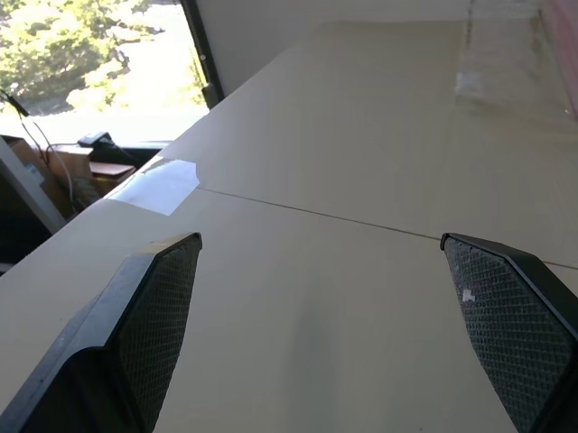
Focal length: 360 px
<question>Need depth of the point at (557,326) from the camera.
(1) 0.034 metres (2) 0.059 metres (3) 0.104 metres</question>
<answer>2</answer>
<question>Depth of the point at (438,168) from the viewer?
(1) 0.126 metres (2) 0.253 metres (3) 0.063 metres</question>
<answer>2</answer>
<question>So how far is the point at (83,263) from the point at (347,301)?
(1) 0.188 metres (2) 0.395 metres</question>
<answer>1</answer>
